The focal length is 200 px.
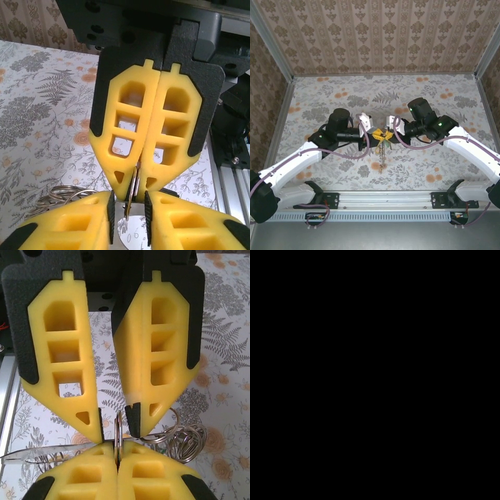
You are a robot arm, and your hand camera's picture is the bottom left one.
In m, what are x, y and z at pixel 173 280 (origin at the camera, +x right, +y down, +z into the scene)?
(0.019, -0.037, 0.079)

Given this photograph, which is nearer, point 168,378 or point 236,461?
point 168,378

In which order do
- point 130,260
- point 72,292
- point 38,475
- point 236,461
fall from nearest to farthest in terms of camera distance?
point 72,292, point 130,260, point 38,475, point 236,461

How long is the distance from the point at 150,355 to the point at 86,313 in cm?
2.9

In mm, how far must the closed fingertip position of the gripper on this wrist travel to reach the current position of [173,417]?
256

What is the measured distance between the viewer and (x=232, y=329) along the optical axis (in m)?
0.438

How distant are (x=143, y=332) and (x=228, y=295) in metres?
0.506

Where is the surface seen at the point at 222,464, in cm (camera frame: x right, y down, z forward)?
(14.4, 13.2, 30.5)

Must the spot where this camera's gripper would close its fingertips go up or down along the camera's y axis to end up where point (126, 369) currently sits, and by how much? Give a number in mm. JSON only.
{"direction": "up", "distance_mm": 38}

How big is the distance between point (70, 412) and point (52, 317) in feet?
0.118

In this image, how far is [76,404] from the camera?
76 millimetres

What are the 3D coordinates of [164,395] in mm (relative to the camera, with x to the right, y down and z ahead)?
(17, 9, 87)

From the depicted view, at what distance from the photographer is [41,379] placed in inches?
2.84

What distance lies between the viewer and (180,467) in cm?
6.8

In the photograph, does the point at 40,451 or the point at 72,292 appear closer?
the point at 72,292

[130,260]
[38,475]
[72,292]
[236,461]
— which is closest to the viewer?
[72,292]

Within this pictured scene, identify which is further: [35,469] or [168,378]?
[35,469]

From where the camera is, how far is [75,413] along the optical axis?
0.077m

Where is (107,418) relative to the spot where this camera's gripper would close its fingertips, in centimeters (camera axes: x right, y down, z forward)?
(-2.5, 3.4, 23.2)

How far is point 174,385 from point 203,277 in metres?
0.045

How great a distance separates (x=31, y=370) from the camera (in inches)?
2.76

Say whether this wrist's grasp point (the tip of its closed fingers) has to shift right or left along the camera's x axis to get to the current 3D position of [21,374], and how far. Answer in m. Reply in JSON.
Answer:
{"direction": "left", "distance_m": 0.033}

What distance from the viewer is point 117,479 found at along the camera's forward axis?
0.062m

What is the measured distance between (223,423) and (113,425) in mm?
177

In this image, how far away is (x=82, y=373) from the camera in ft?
0.245

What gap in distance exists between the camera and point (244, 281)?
1.714ft
